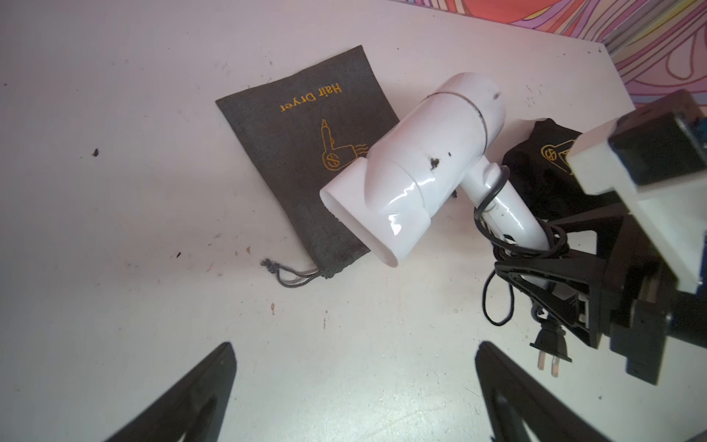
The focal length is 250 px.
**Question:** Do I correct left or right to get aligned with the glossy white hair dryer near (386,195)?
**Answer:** Right.

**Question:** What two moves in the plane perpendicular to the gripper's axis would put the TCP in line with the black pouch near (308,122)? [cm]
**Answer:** Left 5.8 centimetres, up 4.8 centimetres.

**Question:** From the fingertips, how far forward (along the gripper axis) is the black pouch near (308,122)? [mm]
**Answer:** About 264 millimetres.

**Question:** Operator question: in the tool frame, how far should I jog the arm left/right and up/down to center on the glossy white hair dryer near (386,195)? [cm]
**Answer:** Right 2.0 centimetres, up 2.9 centimetres.

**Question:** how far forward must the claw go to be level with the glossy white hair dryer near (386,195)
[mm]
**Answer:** About 83 millimetres.

